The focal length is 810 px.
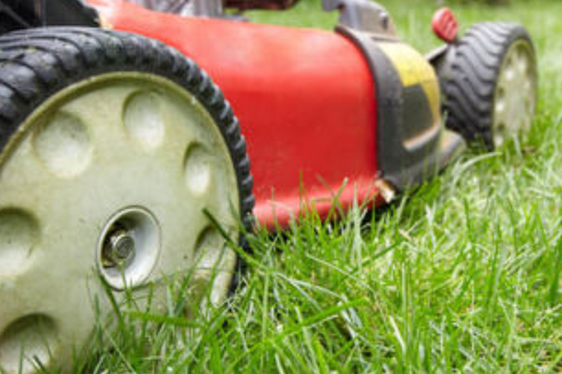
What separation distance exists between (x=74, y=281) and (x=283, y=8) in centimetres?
112

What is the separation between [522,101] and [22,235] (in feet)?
4.50

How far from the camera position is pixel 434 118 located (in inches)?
61.0

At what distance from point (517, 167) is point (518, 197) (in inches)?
10.6

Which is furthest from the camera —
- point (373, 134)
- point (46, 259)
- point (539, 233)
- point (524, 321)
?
point (373, 134)

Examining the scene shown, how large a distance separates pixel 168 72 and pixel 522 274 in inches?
21.4

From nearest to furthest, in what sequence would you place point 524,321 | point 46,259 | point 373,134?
point 46,259
point 524,321
point 373,134

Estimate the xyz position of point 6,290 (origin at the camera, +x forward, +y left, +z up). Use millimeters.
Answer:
(792, 246, -95)

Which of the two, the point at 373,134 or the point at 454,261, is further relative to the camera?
the point at 373,134

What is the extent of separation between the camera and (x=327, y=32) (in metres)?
1.45

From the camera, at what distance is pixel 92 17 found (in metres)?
1.02

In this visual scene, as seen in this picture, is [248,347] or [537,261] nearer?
[248,347]

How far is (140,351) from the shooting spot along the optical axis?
89 cm

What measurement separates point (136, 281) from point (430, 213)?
0.54 metres

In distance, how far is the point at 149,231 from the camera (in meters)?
0.93

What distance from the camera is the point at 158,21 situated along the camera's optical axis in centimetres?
114

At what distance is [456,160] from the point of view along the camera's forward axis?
163cm

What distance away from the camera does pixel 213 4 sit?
1.55 metres

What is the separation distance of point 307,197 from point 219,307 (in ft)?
0.96

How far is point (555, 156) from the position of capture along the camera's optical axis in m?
1.66

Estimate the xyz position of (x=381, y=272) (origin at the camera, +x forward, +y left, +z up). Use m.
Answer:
(1.05, -0.13, -0.11)

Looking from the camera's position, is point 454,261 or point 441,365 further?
point 454,261

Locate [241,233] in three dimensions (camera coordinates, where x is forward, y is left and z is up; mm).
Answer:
(1036, 46, -59)
